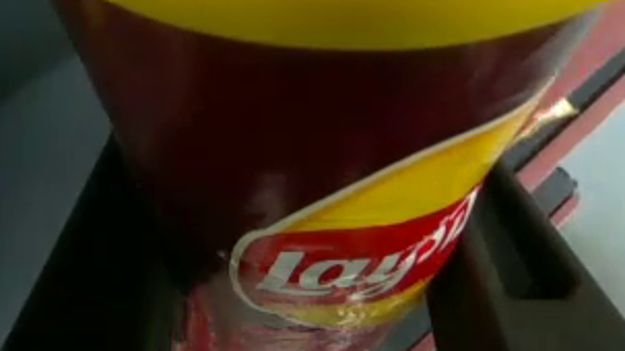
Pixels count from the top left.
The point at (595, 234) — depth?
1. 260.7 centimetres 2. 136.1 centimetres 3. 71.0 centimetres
2

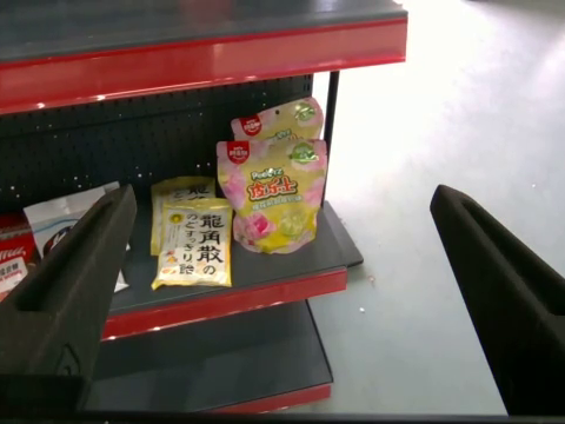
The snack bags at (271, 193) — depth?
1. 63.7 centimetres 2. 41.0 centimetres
1

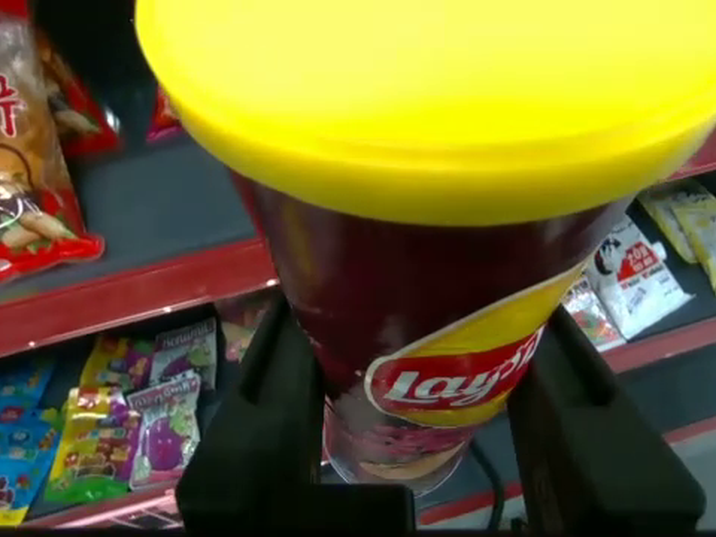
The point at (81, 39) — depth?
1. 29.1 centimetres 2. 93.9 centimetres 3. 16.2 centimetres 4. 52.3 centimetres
4

